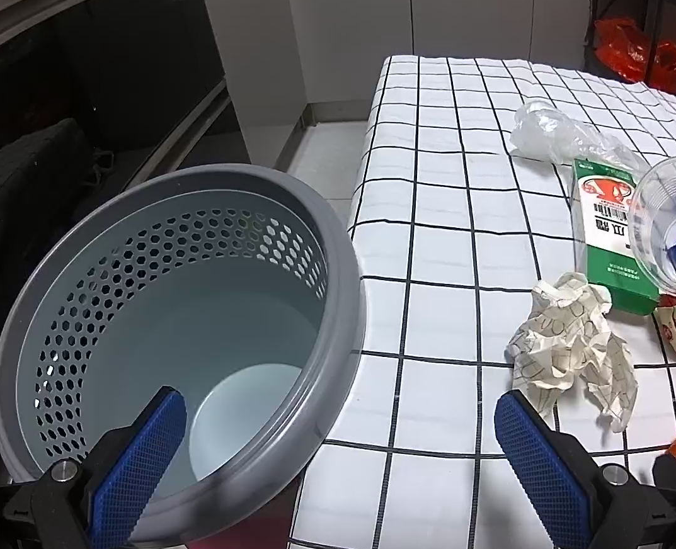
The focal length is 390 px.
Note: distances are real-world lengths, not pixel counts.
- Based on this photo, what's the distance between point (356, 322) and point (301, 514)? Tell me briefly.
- 9.2 cm or so.
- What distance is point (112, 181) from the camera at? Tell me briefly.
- Roughly 40.6 cm from the viewpoint.
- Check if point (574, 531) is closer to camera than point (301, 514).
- yes
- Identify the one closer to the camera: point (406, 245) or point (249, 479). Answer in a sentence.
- That's point (249, 479).
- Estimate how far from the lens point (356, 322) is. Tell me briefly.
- About 18.1 cm.
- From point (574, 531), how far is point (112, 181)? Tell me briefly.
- 50.5 cm or so.
